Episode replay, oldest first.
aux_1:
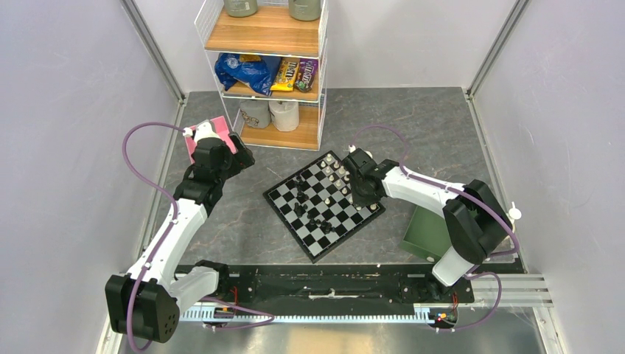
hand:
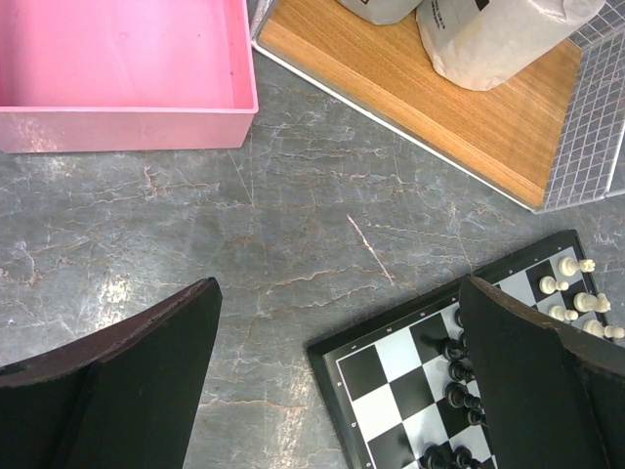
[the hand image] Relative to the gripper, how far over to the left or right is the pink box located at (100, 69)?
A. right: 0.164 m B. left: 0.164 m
B. left: 0.164 m
